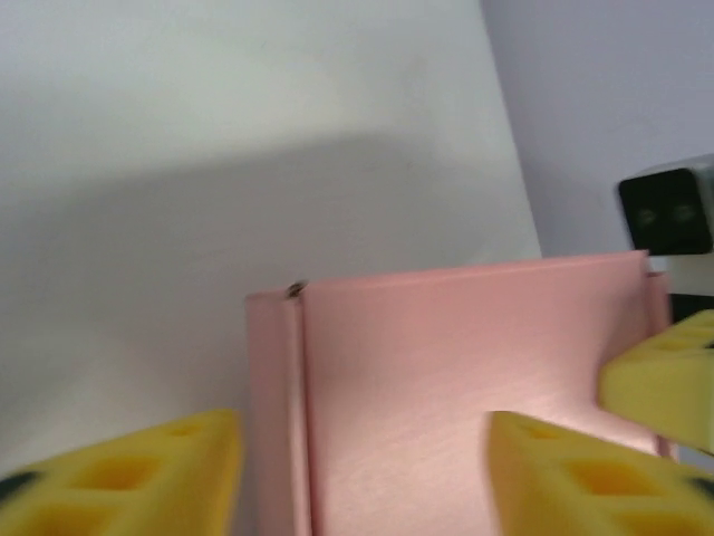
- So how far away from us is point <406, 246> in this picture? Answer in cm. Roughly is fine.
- 26 cm.
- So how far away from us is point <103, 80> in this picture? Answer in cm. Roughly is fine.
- 12 cm.
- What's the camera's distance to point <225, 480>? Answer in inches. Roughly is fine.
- 4 in.
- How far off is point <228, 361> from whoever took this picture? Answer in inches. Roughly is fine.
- 6 in.
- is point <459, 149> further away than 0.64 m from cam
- No.
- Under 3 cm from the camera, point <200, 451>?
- No.
